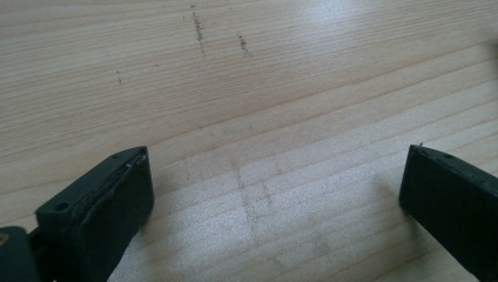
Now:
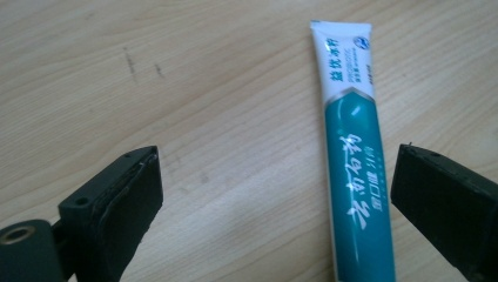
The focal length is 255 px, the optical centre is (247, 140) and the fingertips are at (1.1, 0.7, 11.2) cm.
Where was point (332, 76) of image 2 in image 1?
out of view
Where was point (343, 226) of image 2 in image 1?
out of view
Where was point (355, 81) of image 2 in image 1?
out of view
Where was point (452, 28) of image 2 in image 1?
out of view
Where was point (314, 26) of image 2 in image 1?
out of view
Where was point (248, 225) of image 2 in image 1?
out of view
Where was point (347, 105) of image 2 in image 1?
out of view
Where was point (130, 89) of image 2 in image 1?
[193, 63]
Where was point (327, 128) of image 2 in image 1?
out of view
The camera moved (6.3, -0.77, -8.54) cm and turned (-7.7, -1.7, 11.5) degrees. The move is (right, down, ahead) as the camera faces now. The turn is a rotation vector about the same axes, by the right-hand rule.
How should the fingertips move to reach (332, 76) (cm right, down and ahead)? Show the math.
Match in image 1: out of view, so can't triangulate
Estimated depth ≈ 16.8 cm
Right of the camera = (x − centre x) × depth ÷ focal length = (332 − 247) × 16.8 ÷ 255 = 5.6 cm
Down from the camera = (y − centre y) × depth ÷ focal length = (76 − 140) × 16.8 ÷ 255 = -4.2 cm
Offset = (right, down, depth) − fingertips = (5.6, -4.2, 16.8) − (1.1, 0.7, 11.2) = (4.5, -4.9, 5.6) cm
Would the fingertips close on that exact spot? no
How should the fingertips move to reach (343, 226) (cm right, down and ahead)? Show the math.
Match in image 1: out of view, so can't triangulate
Estimated depth ≈ 13.6 cm
Right of the camera = (x − centre x) × depth ÷ focal length = (343 − 247) × 13.6 ÷ 255 = 5.1 cm
Down from the camera = (y − centre y) × depth ÷ focal length = (226 − 140) × 13.6 ÷ 255 = 4.6 cm
Offset = (right, down, depth) − fingertips = (5.1, 4.6, 13.6) − (1.1, 0.7, 11.2) = (4.0, 3.9, 2.4) cm
Would the fingertips close on that exact spot? no
